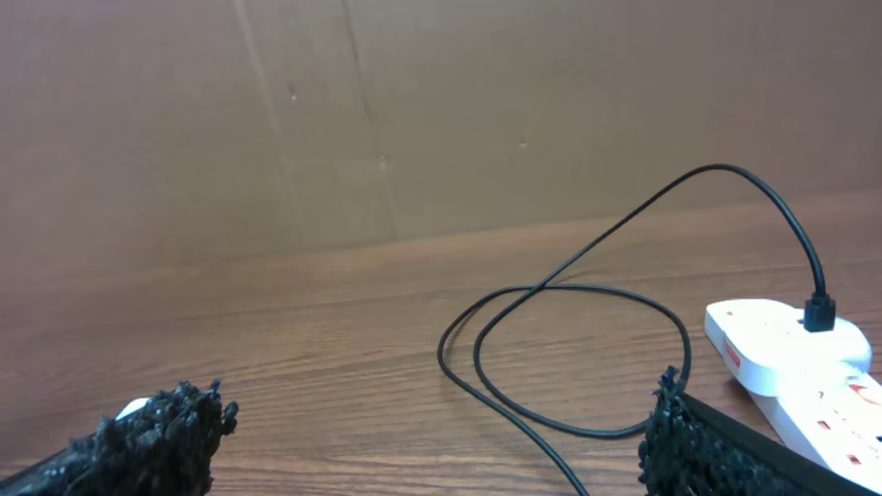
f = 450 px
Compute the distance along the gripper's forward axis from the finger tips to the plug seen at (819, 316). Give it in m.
0.15 m.
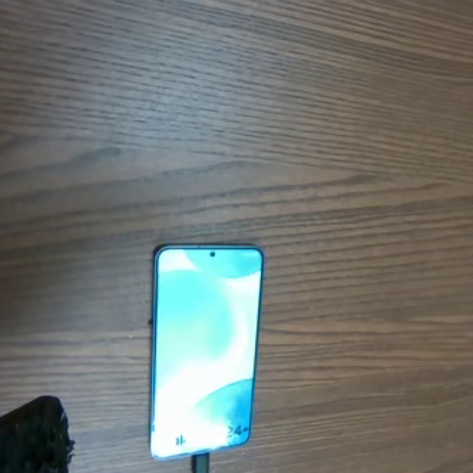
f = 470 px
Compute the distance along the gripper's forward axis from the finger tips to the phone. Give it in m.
0.20 m.
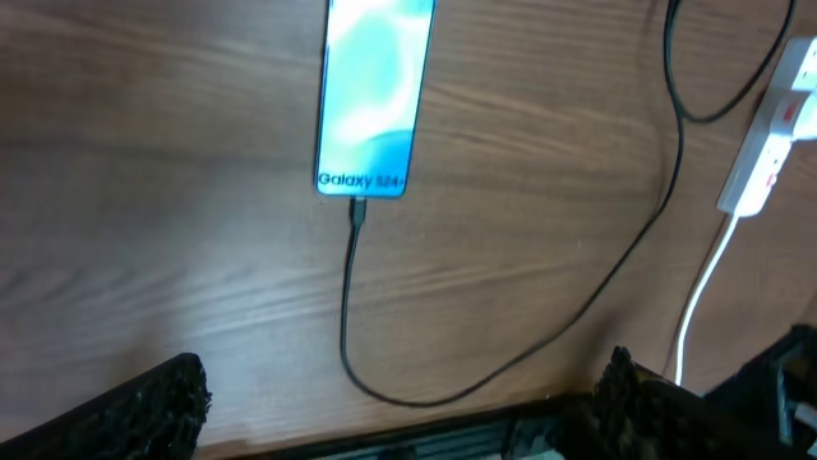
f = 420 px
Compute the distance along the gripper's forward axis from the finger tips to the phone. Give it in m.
0.25 m.
